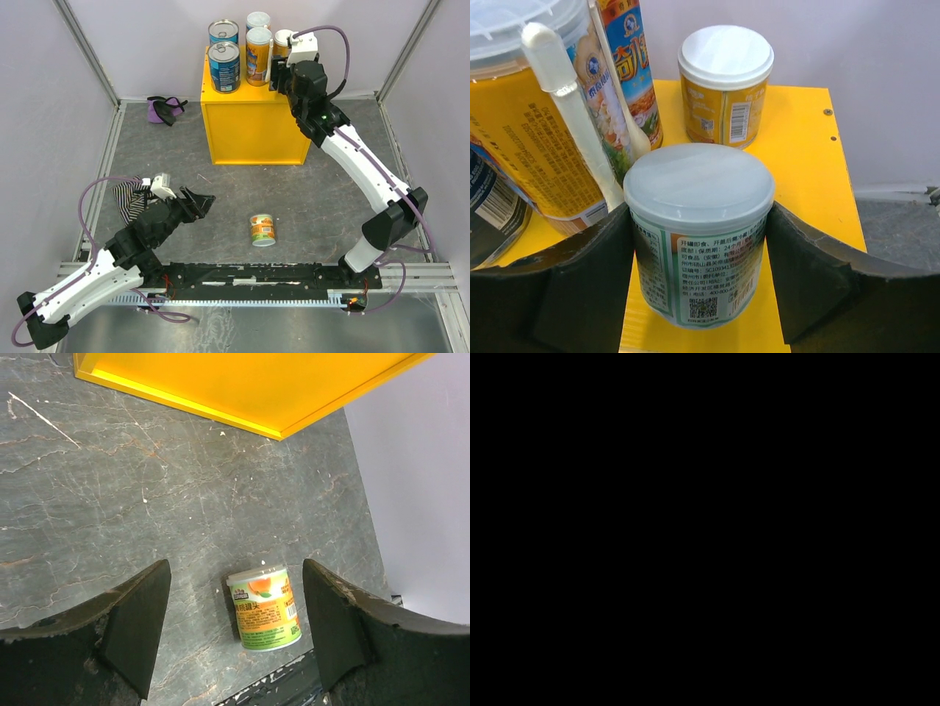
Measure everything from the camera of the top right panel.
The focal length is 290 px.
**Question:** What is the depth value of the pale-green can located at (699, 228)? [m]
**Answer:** 0.104 m

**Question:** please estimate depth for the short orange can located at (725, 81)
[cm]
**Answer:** 17.9 cm

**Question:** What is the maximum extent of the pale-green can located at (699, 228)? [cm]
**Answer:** 8.9 cm

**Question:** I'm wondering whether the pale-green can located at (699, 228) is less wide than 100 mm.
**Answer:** yes

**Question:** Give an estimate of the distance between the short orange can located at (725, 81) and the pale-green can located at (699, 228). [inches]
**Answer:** 4.3 in

